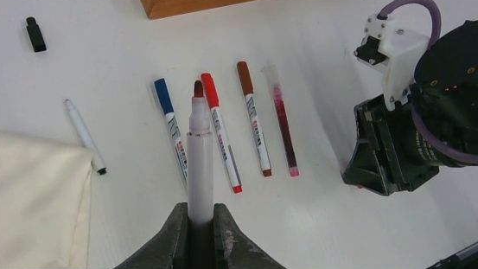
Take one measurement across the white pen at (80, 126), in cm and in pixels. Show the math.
Physical span ≈ 8.3 cm
Edge pixels: (67, 100), (103, 173)
Span in the image = √((103 − 67)² + (173 − 100)²) = 81 px
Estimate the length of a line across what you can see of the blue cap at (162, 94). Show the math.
Physical span ≈ 3.8 cm
Edge pixels: (158, 80), (168, 113)
Span in the image = √((168 − 158)² + (113 − 80)²) = 34 px
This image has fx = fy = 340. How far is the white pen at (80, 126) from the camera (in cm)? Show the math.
Distance = focal length × physical span ÷ span in the image = 340 × 8.3 ÷ 81 = 34.8 cm
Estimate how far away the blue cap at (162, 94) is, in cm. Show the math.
Distance = focal length × physical span ÷ span in the image = 340 × 3.8 ÷ 34 = 38.0 cm
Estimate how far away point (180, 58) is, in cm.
39.0
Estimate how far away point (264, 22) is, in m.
0.439
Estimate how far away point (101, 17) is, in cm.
37.1
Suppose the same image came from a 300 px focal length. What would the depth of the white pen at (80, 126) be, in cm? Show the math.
Distance = focal length × physical span ÷ span in the image = 300 × 8.3 ÷ 81 = 30.7 cm
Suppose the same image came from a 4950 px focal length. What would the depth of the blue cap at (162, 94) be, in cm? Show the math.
Distance = focal length × physical span ÷ span in the image = 4950 × 3.8 ÷ 34 = 553.2 cm
